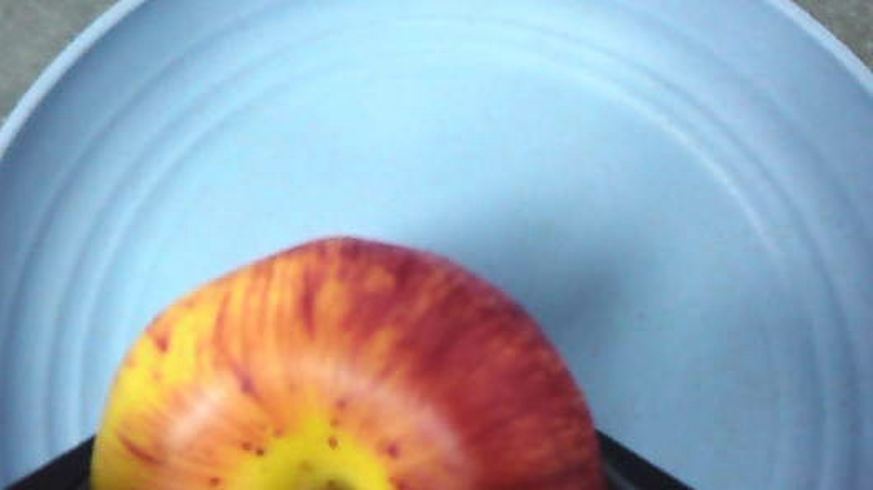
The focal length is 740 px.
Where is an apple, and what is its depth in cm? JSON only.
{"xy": [348, 439], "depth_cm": 8.4}
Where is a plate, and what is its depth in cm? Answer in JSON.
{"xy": [539, 91], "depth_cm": 16.5}
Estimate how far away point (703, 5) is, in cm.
15.4
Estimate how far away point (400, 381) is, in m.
0.084
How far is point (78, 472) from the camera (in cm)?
10.4
